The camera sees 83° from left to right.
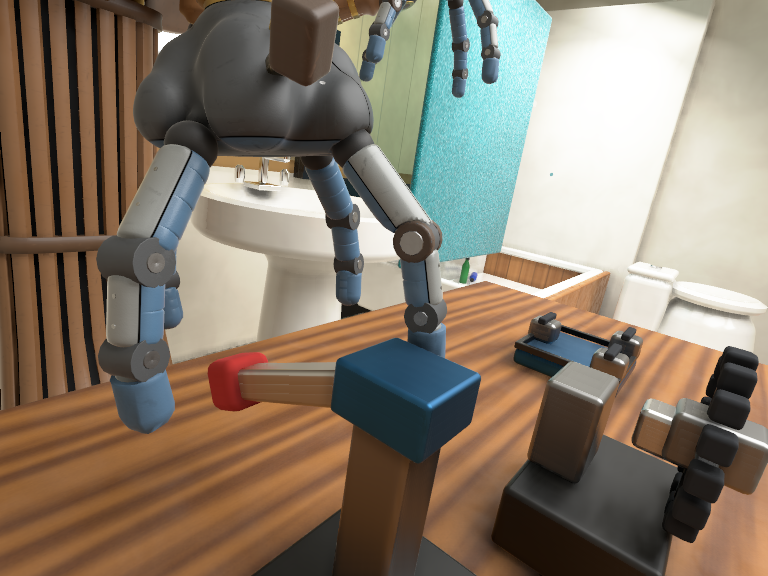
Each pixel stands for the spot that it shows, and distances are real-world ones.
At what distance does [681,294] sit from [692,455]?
2.943m

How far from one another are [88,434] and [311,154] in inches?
12.17

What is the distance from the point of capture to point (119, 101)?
1013 millimetres

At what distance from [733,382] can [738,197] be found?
12.024 ft

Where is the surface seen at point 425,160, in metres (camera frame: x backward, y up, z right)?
(-2.416, 0.705, 0.229)

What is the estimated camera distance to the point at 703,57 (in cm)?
306.3

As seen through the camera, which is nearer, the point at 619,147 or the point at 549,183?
the point at 619,147

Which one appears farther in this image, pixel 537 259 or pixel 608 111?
pixel 537 259

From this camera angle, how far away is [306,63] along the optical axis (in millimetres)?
151

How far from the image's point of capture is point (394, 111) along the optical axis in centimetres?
293.0

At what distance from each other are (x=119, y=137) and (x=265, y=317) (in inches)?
27.11

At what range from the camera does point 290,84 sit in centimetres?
20.4

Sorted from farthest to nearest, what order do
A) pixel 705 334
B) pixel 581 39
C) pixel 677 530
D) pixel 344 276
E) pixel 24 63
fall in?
pixel 581 39
pixel 705 334
pixel 24 63
pixel 344 276
pixel 677 530

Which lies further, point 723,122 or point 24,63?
point 723,122

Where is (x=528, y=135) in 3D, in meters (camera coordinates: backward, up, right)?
(-3.749, 1.308, 1.239)

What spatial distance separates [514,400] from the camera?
1.741 feet

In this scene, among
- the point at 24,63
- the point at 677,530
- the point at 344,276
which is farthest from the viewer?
the point at 24,63

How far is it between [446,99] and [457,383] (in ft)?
8.122

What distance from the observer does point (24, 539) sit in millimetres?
270

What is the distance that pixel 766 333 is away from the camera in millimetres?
3047

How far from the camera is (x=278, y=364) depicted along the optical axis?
0.937 ft

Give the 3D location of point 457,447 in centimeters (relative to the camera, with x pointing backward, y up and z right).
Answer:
(-42.3, -15.4, 7.1)

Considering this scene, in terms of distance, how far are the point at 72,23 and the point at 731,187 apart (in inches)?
148.08
